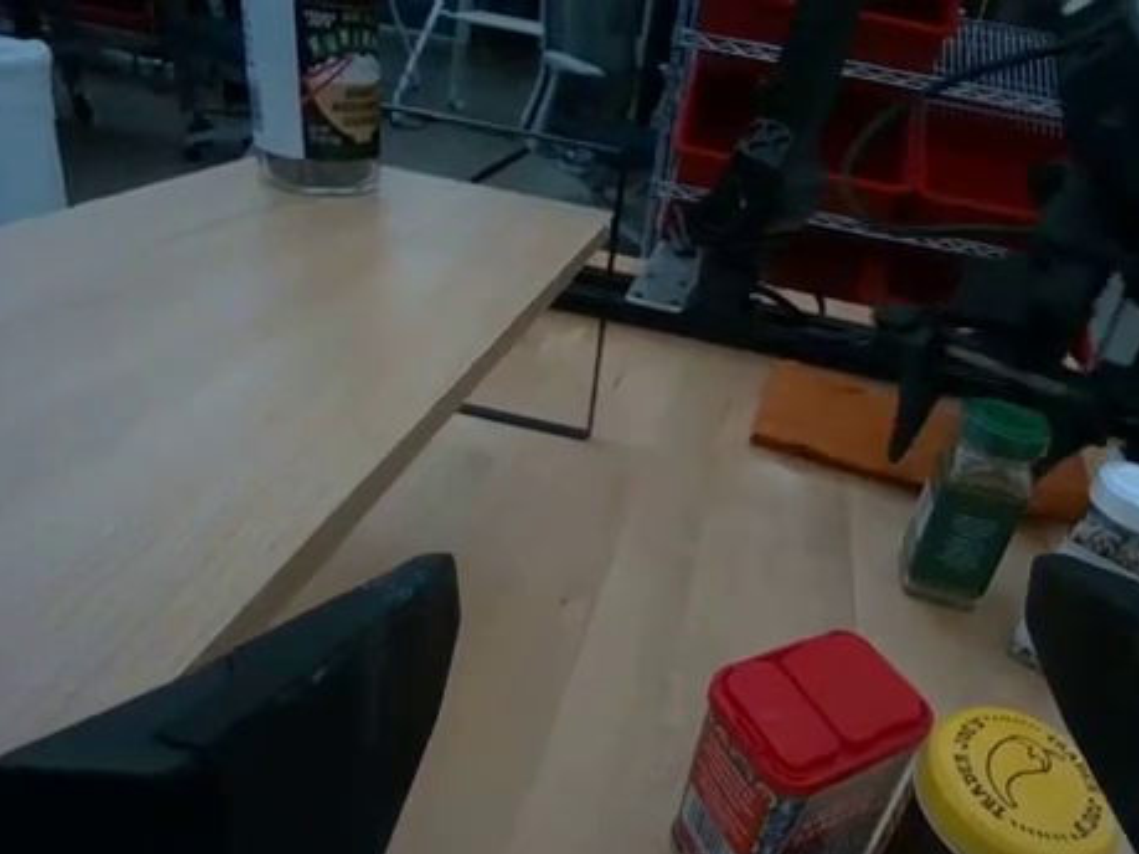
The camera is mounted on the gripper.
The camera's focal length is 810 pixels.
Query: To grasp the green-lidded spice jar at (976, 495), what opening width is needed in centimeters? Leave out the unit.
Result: 4.8
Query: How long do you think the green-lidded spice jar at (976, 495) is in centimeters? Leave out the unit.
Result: 11.2
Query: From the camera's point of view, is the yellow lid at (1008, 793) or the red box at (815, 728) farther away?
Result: red box
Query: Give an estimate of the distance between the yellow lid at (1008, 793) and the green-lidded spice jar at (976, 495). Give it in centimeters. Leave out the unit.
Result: 21.9
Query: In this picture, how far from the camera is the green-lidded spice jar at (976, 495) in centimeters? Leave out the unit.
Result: 39.8
